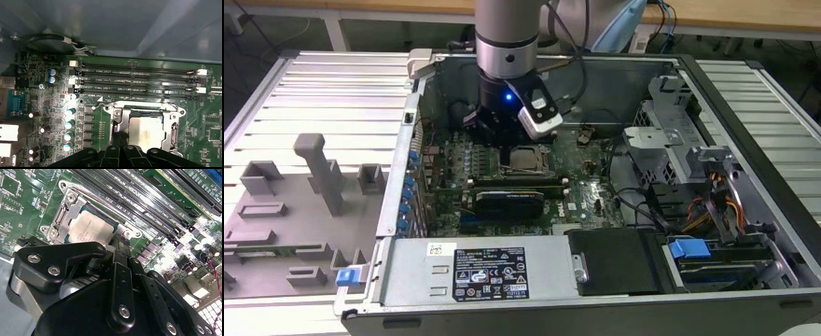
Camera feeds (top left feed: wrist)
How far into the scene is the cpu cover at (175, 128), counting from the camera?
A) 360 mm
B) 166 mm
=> B
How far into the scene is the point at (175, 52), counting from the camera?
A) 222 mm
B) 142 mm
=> B
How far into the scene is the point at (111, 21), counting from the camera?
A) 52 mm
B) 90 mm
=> B
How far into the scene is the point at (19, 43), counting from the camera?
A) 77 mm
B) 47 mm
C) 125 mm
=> C
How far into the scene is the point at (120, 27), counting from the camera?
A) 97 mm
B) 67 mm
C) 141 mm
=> A
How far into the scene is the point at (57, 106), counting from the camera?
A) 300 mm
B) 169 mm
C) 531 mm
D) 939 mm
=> B
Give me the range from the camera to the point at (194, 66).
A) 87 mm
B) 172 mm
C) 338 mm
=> B
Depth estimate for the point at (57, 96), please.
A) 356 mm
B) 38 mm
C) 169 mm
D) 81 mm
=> C
